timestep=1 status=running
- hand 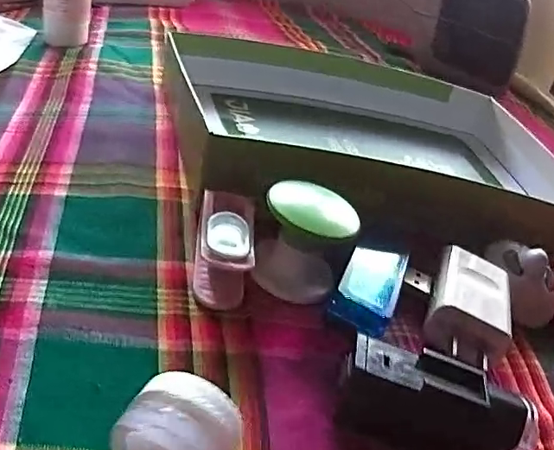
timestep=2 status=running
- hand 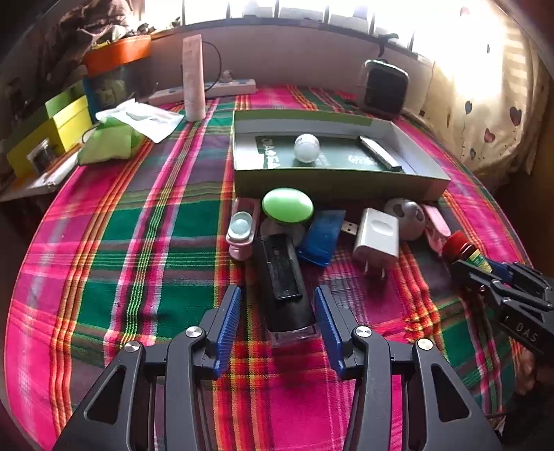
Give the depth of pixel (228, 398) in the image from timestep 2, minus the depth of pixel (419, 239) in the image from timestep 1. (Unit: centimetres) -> -15.4 cm.
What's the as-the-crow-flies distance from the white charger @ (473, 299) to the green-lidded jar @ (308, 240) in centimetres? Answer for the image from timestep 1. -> Around 6.7 cm.
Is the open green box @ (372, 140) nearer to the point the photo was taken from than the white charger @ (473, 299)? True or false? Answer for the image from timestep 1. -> False.
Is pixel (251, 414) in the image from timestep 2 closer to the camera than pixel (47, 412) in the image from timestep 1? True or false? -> True.
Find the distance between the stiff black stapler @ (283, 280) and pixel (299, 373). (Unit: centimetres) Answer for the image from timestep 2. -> Around 5.4 cm.
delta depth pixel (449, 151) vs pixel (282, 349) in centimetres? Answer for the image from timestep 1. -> Around 18.3 cm.
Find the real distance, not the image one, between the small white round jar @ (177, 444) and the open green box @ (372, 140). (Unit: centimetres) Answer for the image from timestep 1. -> Around 25.3 cm.
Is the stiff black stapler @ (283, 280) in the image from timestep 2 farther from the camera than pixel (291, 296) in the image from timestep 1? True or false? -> False.
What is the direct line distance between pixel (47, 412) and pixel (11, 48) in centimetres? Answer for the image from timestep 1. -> Around 29.2 cm.
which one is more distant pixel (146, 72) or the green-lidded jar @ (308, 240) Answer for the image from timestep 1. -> Pixel (146, 72).
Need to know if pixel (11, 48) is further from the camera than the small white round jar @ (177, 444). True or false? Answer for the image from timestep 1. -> True.
